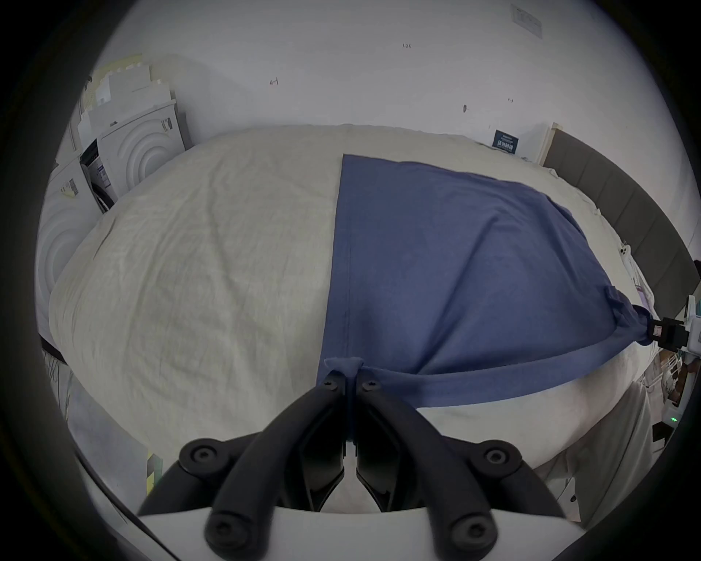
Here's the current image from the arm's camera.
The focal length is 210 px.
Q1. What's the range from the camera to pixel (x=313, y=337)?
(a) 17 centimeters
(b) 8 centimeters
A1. (a)

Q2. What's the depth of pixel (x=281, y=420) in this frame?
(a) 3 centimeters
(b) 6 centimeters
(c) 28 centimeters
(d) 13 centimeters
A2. (b)

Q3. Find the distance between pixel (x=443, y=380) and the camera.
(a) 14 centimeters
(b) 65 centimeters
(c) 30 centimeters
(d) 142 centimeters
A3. (a)

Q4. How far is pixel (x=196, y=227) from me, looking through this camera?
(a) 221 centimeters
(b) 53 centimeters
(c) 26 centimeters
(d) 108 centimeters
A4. (c)

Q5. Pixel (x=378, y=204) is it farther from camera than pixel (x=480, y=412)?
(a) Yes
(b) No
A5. (a)

